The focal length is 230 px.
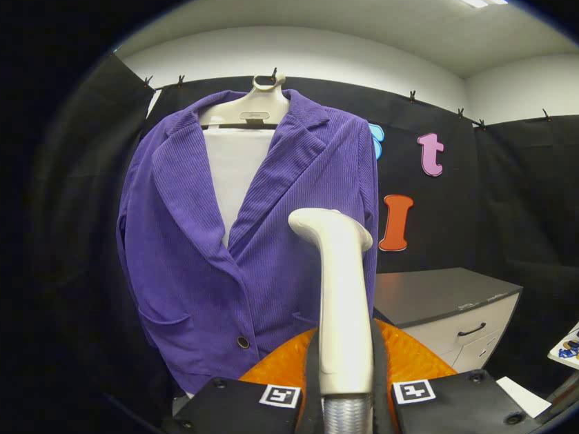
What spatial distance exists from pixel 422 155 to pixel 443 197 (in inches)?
11.95

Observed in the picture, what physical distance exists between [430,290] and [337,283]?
0.547 m

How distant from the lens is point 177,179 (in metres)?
0.319

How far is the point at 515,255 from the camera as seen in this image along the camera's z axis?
0.825 metres

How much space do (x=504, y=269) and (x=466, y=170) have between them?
78.5cm

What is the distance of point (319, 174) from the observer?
13.67 inches

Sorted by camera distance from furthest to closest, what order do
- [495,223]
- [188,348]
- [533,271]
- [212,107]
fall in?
[495,223]
[533,271]
[212,107]
[188,348]

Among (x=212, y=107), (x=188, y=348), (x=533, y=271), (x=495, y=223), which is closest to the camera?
(x=188, y=348)

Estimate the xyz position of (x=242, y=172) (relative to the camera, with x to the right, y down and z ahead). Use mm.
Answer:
(-76, -80, 344)

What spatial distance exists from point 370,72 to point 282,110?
196.4 cm

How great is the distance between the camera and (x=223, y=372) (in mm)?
302

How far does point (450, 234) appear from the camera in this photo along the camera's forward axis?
105.4 cm

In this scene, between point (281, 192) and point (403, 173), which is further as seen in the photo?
point (403, 173)

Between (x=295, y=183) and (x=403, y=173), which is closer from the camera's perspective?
(x=295, y=183)

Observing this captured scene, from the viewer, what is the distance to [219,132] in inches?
13.89

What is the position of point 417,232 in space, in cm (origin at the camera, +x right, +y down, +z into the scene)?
(65.5, 8.7, 103.4)

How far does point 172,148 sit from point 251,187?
0.165 meters

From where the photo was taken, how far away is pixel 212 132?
0.353 metres

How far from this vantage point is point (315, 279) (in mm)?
328

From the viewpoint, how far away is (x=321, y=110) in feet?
1.221

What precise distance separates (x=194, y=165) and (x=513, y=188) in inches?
63.35

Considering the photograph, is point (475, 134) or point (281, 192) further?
point (475, 134)

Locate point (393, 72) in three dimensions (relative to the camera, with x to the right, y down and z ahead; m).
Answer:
(0.870, -1.709, 1.635)
